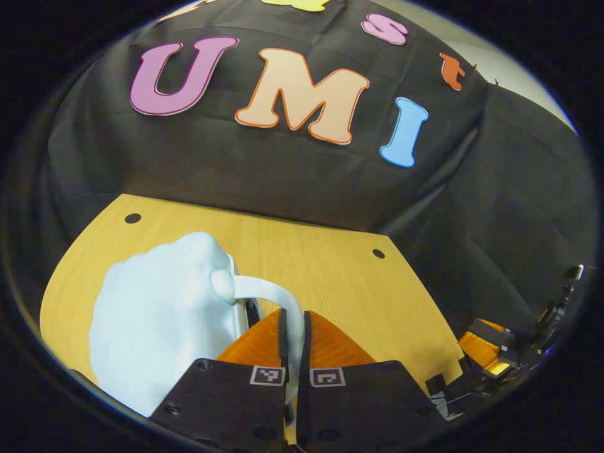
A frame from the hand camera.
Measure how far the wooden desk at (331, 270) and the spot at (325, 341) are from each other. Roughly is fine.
46 cm
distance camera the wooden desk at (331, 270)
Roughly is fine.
54 cm
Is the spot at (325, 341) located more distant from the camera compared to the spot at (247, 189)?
no
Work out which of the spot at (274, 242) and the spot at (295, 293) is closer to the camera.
the spot at (295, 293)
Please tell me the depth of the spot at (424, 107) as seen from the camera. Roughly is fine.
48 cm
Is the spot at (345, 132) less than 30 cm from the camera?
no
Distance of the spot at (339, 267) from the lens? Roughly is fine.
56 cm
